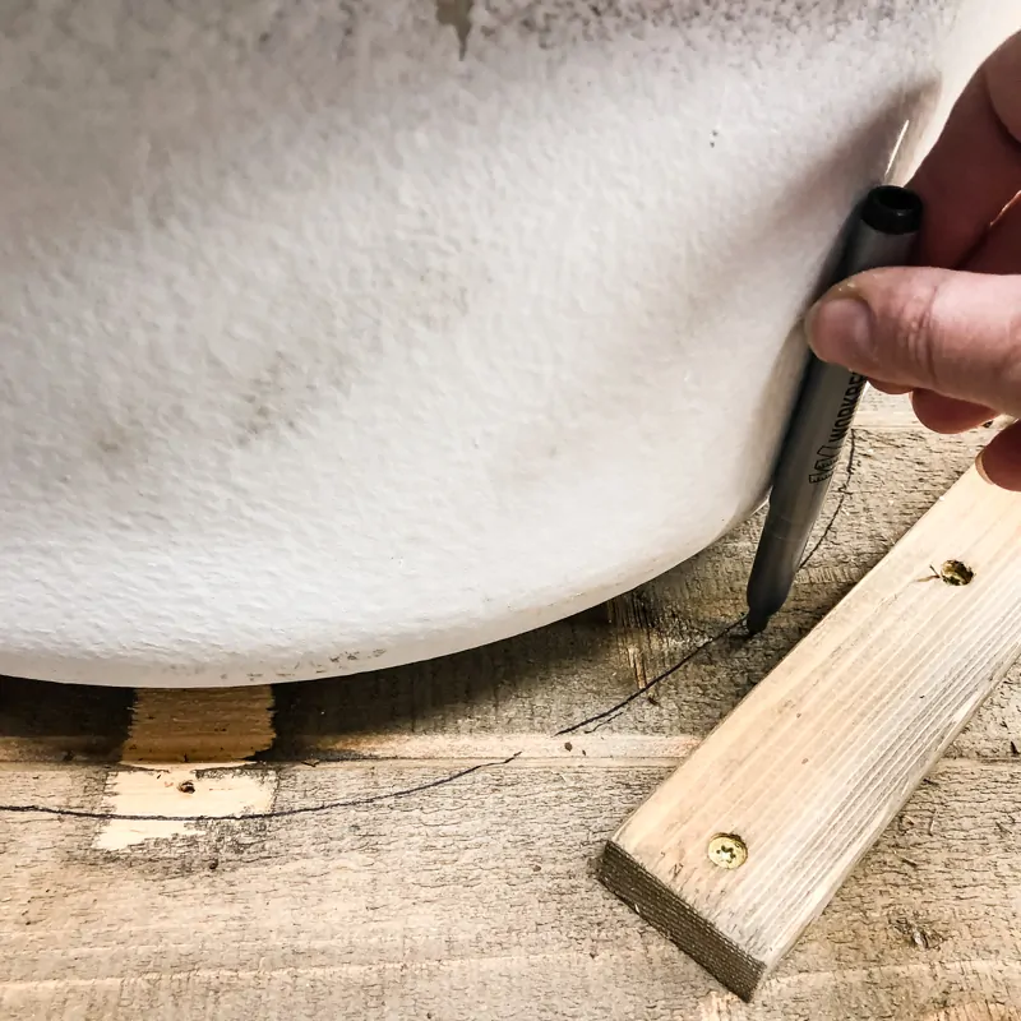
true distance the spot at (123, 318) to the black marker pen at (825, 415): 17.1 cm.
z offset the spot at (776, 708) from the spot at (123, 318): 11.3 cm.
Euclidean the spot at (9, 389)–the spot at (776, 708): 21.0 cm.
